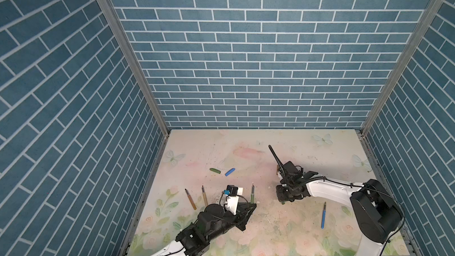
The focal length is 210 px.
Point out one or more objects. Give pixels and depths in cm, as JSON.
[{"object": "blue pen cap", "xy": [231, 171], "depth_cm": 105.1}]
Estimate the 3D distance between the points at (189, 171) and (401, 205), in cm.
103.7
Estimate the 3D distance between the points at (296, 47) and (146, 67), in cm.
69.0
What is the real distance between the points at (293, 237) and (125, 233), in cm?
71.7
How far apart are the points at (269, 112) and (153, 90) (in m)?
0.616
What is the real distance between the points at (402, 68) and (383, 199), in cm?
75.1
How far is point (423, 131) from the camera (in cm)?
83.3
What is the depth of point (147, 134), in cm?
108.1
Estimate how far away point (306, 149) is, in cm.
116.8
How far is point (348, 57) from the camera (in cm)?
93.4
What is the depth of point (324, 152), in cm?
114.8
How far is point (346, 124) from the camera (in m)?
1.256
